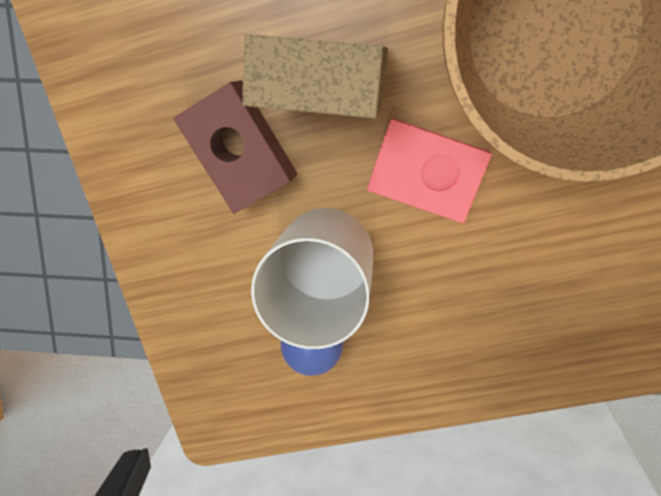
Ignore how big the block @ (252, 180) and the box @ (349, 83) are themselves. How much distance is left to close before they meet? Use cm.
1.5

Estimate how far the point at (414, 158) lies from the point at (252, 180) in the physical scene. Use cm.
10.2

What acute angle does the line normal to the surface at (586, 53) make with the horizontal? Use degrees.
90

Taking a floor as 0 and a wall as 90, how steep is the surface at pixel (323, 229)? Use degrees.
89

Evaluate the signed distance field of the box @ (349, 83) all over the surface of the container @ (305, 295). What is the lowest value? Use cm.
6.8

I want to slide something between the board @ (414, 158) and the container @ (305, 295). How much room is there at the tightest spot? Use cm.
2.1

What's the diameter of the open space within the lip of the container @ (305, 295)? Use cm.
6.4

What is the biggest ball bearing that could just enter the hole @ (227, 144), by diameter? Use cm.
2.2

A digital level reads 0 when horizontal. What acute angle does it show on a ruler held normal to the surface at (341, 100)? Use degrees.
90

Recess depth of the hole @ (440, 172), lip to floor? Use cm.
0.3

